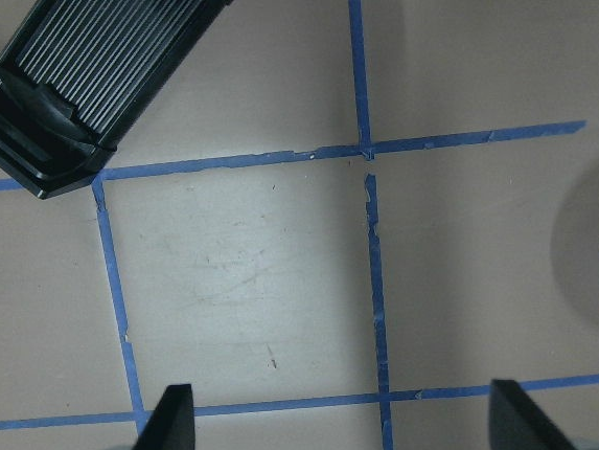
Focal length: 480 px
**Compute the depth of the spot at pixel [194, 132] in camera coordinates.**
Its depth is about 16.2 in.

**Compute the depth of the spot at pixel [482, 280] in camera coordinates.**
Its depth is about 17.3 in.

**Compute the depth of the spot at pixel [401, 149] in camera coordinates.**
Its depth is about 16.3 in.

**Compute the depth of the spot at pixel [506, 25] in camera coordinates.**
Its depth is about 15.3 in.

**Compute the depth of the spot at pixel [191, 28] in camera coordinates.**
Its depth is about 15.1 in.

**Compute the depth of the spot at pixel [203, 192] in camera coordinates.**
Its depth is about 16.7 in.

